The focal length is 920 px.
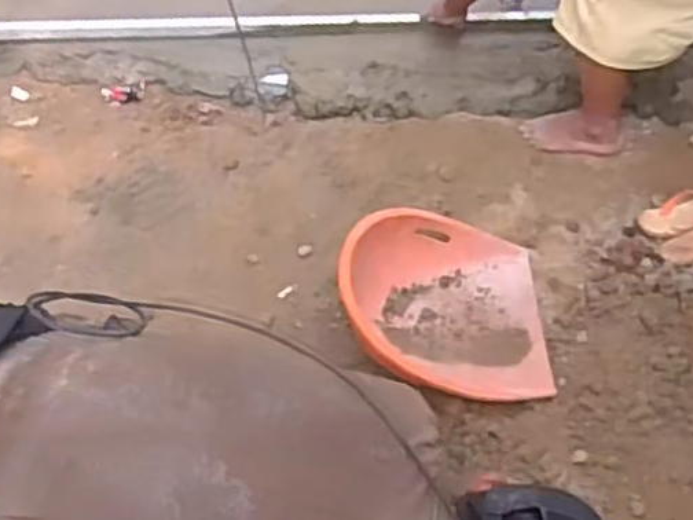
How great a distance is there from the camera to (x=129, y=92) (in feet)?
7.835

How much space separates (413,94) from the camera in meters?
2.325

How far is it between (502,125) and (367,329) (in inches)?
28.26

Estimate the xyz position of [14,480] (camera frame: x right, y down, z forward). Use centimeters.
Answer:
(-32.4, 21.5, 88.4)

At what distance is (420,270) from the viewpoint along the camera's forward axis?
1916mm

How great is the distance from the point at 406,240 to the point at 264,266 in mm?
321

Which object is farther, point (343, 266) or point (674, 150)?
point (674, 150)

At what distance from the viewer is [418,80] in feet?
7.701

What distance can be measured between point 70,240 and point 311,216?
566 millimetres

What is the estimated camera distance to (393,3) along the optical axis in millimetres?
2515

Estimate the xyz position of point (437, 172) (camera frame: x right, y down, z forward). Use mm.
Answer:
(210, -201, 2118)

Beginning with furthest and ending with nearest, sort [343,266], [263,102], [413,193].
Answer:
[263,102] > [413,193] > [343,266]

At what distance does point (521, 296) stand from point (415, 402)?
91.9 cm

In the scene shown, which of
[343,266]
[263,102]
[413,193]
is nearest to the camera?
[343,266]

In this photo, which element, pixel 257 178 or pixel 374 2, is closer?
pixel 257 178

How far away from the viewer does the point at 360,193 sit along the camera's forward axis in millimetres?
2103

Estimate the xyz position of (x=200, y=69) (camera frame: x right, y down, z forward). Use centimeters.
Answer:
(-38.8, -50.5, 242.0)

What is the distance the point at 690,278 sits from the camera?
5.965ft

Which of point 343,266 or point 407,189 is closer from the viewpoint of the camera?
point 343,266

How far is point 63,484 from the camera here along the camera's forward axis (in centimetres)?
86.8

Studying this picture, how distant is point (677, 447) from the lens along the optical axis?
5.588 ft

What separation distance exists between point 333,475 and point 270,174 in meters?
1.397

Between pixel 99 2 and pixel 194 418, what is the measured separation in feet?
6.306
